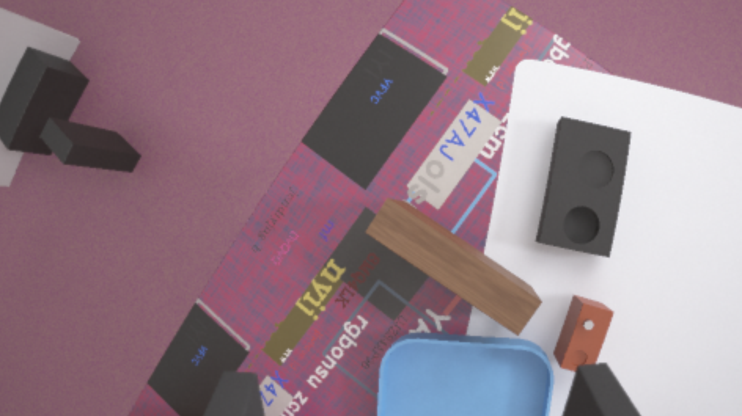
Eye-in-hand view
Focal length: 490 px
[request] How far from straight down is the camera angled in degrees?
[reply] 13°.
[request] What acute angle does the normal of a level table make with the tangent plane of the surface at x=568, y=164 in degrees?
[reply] 90°.
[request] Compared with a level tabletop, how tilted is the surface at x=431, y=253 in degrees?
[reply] 0°.
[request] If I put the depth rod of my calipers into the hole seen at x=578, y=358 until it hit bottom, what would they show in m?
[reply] 0.004 m.
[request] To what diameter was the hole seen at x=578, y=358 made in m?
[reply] 0.015 m.
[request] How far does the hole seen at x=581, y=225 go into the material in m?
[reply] 0.014 m.
